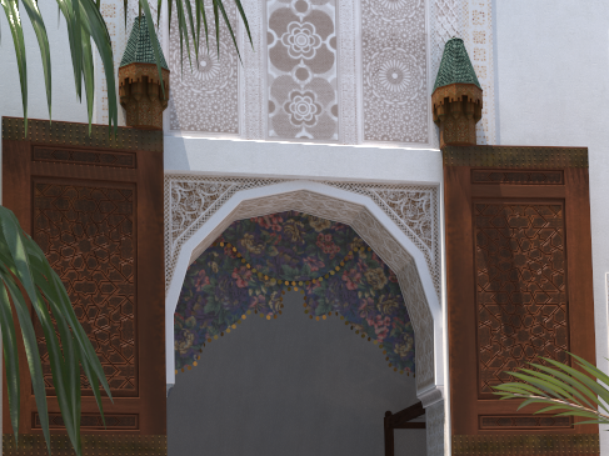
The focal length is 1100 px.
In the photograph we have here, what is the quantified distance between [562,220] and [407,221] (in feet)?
1.98

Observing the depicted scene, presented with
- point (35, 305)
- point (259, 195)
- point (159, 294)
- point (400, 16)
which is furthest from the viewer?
point (400, 16)

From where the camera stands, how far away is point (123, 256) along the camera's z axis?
13.3 ft

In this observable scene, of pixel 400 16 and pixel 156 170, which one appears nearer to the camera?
pixel 156 170

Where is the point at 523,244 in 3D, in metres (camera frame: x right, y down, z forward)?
(0.85, 0.06, 4.34)

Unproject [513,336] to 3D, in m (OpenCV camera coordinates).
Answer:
(0.80, 0.41, 4.23)

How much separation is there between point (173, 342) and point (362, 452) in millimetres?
3091

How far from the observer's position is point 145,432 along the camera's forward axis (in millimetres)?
3872

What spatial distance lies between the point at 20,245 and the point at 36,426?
1380 mm

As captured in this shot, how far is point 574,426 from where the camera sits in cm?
414

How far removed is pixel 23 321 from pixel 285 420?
3892 mm

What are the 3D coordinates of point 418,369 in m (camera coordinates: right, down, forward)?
(0.46, 0.57, 4.46)

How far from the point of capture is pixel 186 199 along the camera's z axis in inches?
167

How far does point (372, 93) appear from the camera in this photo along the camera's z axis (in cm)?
450

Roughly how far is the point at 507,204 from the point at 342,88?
783 millimetres

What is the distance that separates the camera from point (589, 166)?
460 centimetres

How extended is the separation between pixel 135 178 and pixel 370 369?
3.27m

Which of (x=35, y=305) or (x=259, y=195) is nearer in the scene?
(x=35, y=305)

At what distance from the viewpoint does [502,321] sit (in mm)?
4238

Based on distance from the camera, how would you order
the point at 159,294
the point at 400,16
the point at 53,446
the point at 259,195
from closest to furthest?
the point at 53,446 → the point at 159,294 → the point at 259,195 → the point at 400,16

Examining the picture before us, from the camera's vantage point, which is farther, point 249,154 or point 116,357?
point 249,154

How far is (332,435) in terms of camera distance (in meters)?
6.88

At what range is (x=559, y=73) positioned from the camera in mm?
4685
